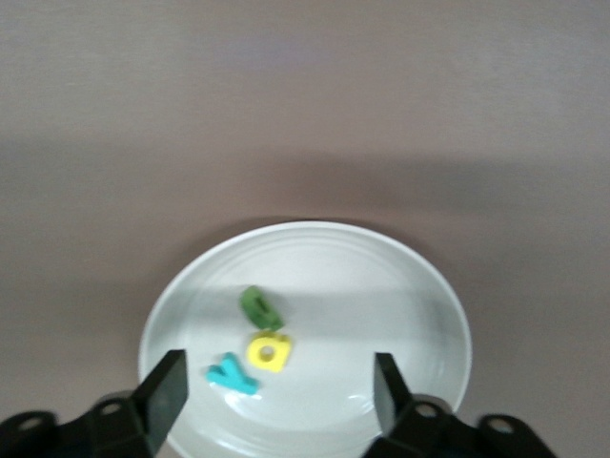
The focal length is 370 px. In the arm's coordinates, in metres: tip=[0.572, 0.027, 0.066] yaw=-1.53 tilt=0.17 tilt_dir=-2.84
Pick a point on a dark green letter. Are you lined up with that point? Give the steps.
Dark green letter: pixel (260, 307)
Spot straight below the gripper: (283, 298)
Error right in the image ≈ -0.014 m
Error up in the image ≈ -0.004 m
Image right, in the arm's axes = (cos(yaw), sin(yaw)) = (cos(-1.53), sin(-1.53)) = (0.041, -0.999)
Image up, in the arm's axes = (-sin(yaw), cos(yaw)) = (0.999, 0.041)
Move = error right * image right + error up * image up = -0.014 * (0.041, -0.999) + (-0.004) * (0.999, 0.041) = (-0.005, 0.014) m
Goal = tip + move = (0.572, 0.027) + (-0.005, 0.014) = (0.567, 0.041) m
Distance to move = sqrt((-0.005)^2 + 0.014^2) = 0.015 m
Lined up (within 0.02 m)? 0.015 < 0.02, so yes
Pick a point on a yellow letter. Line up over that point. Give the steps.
Yellow letter: pixel (269, 351)
Spot straight below the gripper: (283, 298)
Error right in the image ≈ -0.011 m
Error up in the image ≈ -0.039 m
Image right, in the arm's axes = (cos(yaw), sin(yaw)) = (cos(-1.53), sin(-1.53)) = (0.041, -0.999)
Image up, in the arm's axes = (-sin(yaw), cos(yaw)) = (0.999, 0.041)
Move = error right * image right + error up * image up = -0.011 * (0.041, -0.999) + (-0.039) * (0.999, 0.041) = (-0.039, 0.009) m
Goal = tip + move = (0.572, 0.027) + (-0.039, 0.009) = (0.533, 0.036) m
Distance to move = sqrt((-0.039)^2 + 0.009^2) = 0.040 m
Already lined up (within 0.02 m)? 0.040 >= 0.02, so no
